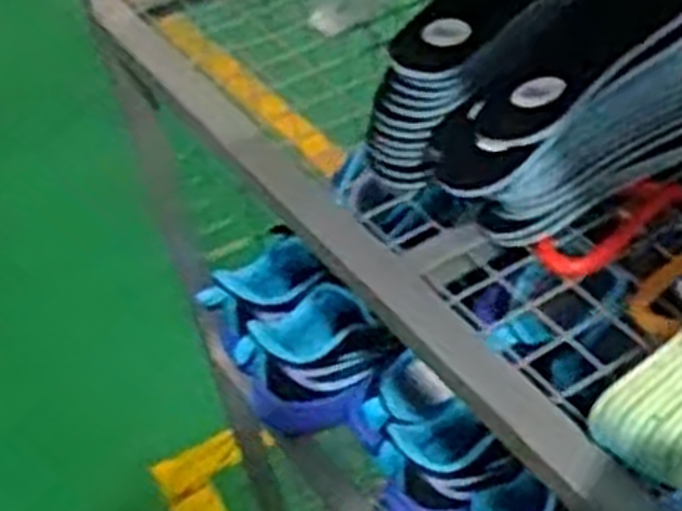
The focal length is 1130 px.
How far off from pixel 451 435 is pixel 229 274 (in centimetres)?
26.5

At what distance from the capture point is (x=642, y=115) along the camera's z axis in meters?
0.614

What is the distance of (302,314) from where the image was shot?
1.009 meters

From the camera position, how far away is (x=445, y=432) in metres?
0.892

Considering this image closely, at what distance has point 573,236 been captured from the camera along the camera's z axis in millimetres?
619

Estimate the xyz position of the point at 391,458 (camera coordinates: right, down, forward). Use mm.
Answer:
(39, 159, 880)

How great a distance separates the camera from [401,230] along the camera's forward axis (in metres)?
0.649

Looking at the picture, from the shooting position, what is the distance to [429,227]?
643mm

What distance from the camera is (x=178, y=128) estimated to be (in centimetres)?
98.8

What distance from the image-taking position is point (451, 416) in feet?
2.918

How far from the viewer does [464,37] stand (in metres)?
0.657

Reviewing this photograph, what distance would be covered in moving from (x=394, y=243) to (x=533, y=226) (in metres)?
0.083

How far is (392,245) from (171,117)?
387 millimetres

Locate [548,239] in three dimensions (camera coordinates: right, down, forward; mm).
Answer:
(114, -9, 614)

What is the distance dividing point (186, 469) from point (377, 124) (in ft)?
3.599

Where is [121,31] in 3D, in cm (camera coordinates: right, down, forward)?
(-15.4, -15.9, 84.7)

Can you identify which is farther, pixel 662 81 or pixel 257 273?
pixel 257 273

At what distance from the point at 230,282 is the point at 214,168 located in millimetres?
100
